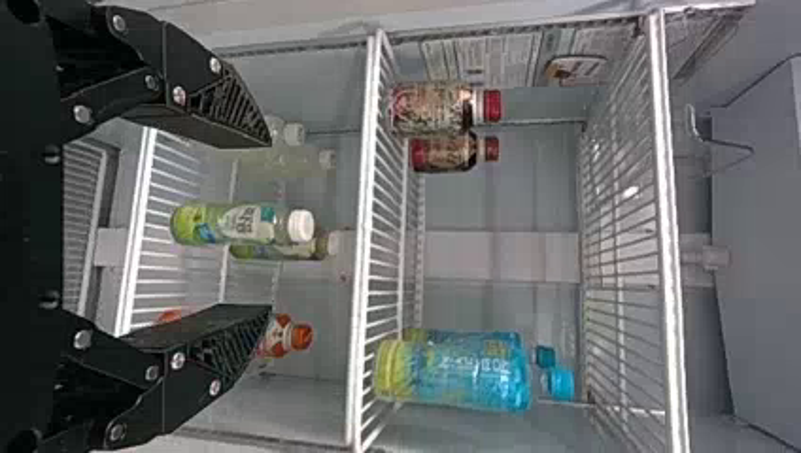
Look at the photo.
- Judging by the image, how wide do you think the green bottle @ <259, 223> is?
A) 47 mm
B) 15 mm
C) 85 mm
D) 26 mm
- A) 47 mm
- Give the true size of the green bottle @ <259, 223> along its longest axis.
A) 339 mm
B) 184 mm
- B) 184 mm
